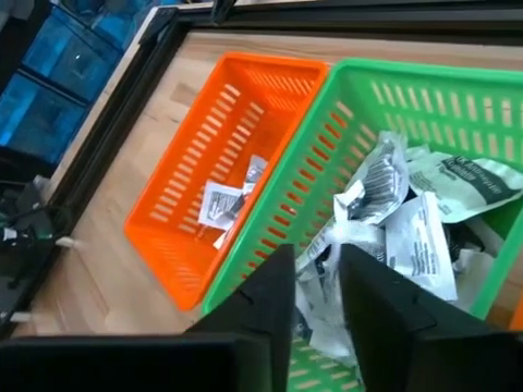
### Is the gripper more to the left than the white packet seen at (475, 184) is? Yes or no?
yes

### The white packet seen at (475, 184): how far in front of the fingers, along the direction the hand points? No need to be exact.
Still 5 cm.

